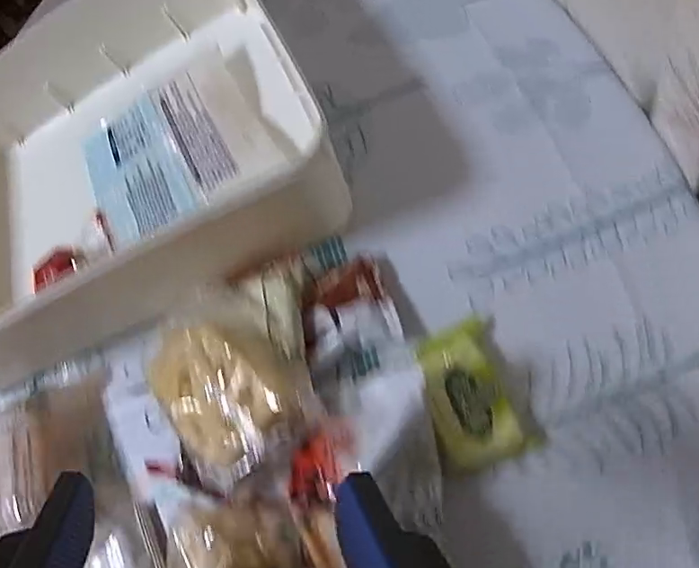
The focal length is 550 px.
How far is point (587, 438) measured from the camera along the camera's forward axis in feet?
0.810

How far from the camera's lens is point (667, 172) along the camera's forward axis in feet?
0.920

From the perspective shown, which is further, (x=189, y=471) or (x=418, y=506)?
(x=189, y=471)

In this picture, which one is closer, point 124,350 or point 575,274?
point 575,274

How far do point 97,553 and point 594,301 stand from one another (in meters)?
0.304

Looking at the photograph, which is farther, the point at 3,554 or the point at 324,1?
the point at 324,1

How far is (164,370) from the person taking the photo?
0.883 feet

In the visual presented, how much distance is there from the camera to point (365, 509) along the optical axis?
0.104m

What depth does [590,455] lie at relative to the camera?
244 millimetres

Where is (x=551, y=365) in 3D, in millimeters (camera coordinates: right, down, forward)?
(104, 38, 264)

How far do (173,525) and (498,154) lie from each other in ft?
0.898

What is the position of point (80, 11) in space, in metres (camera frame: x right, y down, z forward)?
(-0.190, -0.216, 0.347)

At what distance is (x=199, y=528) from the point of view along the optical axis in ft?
0.806

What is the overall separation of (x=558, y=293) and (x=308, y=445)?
0.150 m

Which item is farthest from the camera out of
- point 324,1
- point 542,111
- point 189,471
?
point 324,1

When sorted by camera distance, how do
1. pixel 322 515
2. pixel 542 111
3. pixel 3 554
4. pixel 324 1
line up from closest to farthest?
1. pixel 3 554
2. pixel 322 515
3. pixel 542 111
4. pixel 324 1

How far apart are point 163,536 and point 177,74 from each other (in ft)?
1.000

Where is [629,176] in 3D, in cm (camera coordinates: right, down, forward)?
(16.5, -6.4, 28.6)

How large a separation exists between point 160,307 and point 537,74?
0.914 ft

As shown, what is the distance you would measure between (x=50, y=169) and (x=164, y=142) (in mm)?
142

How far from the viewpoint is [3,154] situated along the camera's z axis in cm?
42.3

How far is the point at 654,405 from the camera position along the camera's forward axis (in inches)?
9.58

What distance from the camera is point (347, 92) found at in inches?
13.78
